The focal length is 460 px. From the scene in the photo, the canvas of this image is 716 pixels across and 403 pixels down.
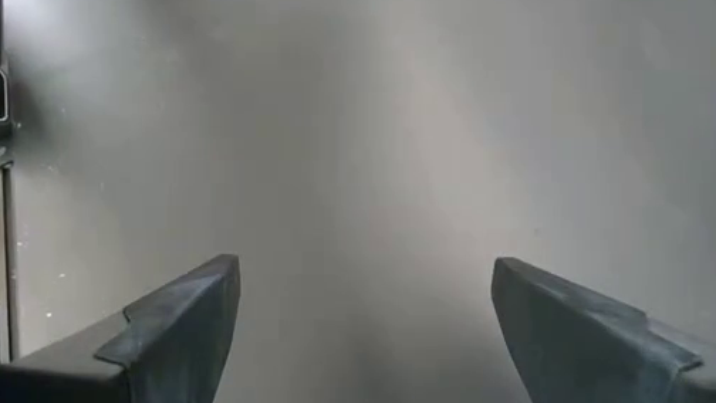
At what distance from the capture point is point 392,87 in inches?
9.25

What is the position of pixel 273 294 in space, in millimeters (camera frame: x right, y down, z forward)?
(-40, 44, 219)

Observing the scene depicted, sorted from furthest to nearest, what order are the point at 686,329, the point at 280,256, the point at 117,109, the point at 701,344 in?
the point at 117,109 → the point at 280,256 → the point at 686,329 → the point at 701,344

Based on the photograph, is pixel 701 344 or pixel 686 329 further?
pixel 686 329

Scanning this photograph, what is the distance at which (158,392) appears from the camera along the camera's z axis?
65 mm

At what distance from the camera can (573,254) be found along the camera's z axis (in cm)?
19.8

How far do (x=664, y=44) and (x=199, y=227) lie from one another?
0.236 metres

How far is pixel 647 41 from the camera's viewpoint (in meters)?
0.216

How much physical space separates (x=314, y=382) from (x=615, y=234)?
0.142 meters

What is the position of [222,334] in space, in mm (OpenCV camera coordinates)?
(-27, 27, 91)

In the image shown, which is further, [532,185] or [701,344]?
[532,185]

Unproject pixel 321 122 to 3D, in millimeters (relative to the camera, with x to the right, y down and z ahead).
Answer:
(-19, -41, 237)

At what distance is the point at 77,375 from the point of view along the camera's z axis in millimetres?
49

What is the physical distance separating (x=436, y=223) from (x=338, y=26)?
12.3 cm

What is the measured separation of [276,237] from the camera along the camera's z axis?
0.742 ft

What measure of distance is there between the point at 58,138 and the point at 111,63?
0.188 ft

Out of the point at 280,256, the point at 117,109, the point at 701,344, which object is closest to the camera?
the point at 701,344

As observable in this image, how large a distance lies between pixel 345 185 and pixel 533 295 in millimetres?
142

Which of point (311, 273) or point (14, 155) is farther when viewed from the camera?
point (14, 155)

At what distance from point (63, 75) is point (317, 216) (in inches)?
8.03

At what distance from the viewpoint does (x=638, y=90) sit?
0.210 metres

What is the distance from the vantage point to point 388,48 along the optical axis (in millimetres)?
242

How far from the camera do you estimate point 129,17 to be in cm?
28.9
